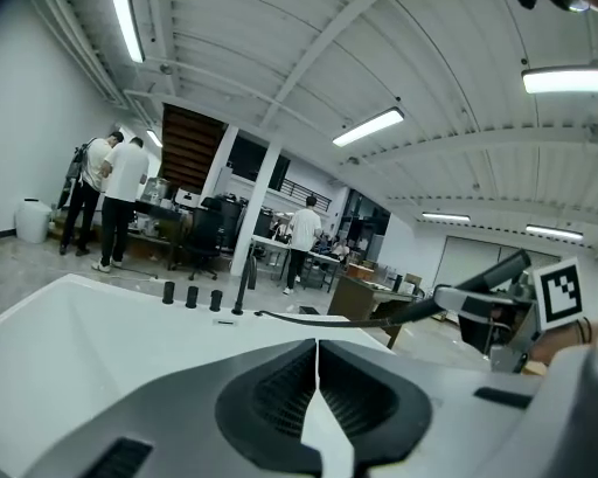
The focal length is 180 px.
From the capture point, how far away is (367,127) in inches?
78.70

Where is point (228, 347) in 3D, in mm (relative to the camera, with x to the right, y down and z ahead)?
(-263, 387, 554)

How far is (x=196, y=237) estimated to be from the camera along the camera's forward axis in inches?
109.20

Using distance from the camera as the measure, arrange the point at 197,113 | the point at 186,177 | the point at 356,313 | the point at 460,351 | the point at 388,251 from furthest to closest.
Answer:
1. the point at 388,251
2. the point at 186,177
3. the point at 197,113
4. the point at 460,351
5. the point at 356,313

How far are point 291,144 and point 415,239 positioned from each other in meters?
4.54

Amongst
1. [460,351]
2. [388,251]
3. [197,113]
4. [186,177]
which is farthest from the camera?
[388,251]

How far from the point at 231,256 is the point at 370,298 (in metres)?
2.88

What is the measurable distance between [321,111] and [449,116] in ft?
5.88

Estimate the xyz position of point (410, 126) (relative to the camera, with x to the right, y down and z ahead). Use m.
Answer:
(1.526, -1.627, 2.005)

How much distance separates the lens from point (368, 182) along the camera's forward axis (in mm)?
4317

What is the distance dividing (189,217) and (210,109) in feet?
6.41

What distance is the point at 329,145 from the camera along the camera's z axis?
334.9cm

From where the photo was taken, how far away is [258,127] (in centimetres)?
303.2

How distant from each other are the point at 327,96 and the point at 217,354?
9.580 feet

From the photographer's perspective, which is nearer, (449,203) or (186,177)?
(449,203)

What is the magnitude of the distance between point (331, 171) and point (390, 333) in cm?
347.8

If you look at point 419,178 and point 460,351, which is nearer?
point 460,351

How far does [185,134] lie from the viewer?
328.0cm

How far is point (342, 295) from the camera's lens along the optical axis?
5.621 ft

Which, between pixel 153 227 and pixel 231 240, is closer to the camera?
pixel 153 227

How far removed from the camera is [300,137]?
11.102ft

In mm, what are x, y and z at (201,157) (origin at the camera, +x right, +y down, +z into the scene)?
(-2345, -1975, 3844)

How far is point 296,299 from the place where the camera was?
2946mm
